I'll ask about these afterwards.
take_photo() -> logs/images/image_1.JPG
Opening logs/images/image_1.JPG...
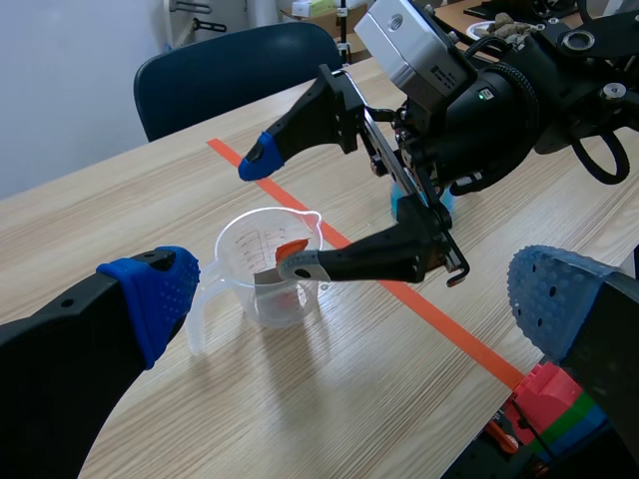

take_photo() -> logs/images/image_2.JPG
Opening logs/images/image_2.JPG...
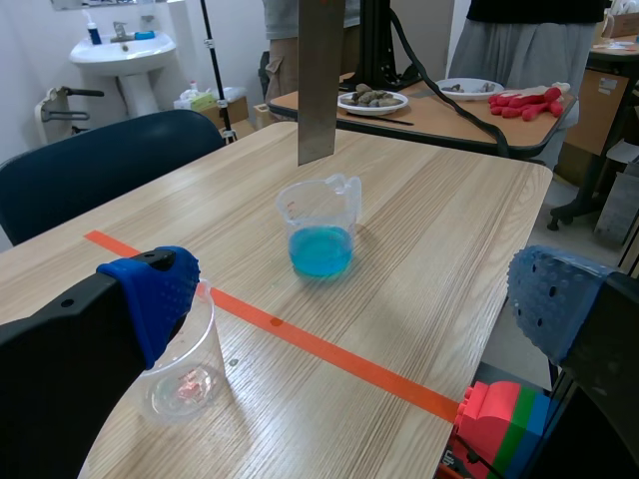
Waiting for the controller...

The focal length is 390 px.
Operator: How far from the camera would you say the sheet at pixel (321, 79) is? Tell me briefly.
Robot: Looks like 33.0 centimetres.
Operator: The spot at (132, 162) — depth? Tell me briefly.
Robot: Close to 73.2 centimetres.
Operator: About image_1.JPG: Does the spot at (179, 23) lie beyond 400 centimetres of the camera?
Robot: no
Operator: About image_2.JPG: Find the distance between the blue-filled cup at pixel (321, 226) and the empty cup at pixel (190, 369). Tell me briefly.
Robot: Roughly 19.9 centimetres in a straight line.
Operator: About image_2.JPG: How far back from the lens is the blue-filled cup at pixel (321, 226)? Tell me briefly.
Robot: 41.7 centimetres from the camera.
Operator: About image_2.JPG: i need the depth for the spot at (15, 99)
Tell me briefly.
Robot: The depth is 198.9 centimetres.
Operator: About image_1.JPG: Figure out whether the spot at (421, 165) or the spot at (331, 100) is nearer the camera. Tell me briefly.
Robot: It looks like the spot at (421, 165) is nearer.
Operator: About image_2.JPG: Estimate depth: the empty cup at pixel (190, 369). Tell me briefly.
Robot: Depth: 28.3 centimetres.
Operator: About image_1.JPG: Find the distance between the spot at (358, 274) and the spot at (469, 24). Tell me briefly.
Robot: Around 98.6 centimetres, point to point.
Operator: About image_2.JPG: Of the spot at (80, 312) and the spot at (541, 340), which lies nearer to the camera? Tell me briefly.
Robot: The spot at (80, 312), by the look of it.
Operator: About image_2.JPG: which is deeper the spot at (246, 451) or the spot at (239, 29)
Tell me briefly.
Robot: the spot at (239, 29)
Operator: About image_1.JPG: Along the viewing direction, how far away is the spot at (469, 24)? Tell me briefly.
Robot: Its depth is about 95.6 centimetres.
